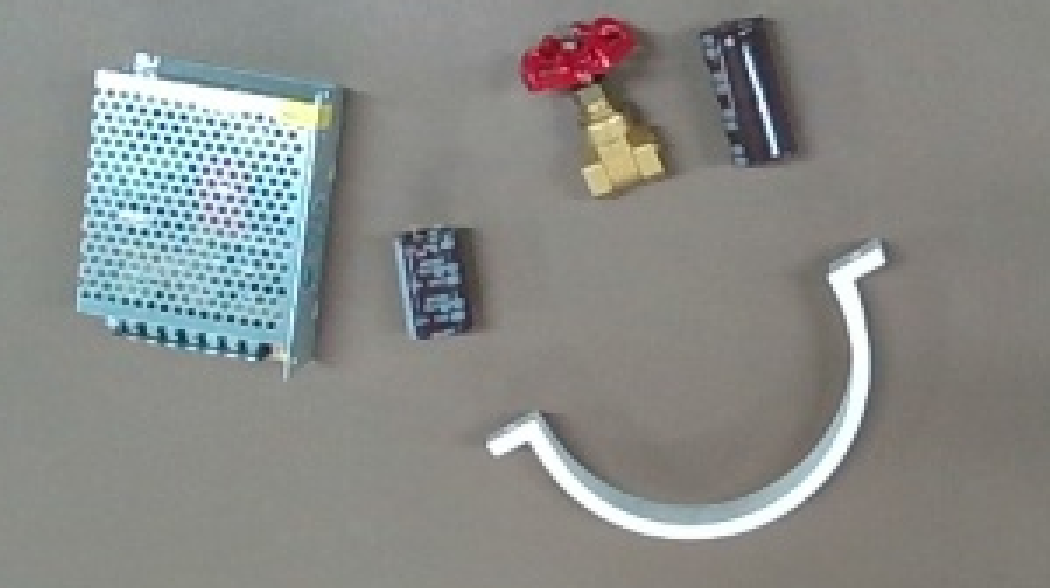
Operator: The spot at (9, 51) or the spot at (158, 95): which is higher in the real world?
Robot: It's the spot at (158, 95).
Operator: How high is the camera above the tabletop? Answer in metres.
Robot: The camera is at 0.611 meters.
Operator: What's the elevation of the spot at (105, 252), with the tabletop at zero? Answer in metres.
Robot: It's 0.034 meters up.
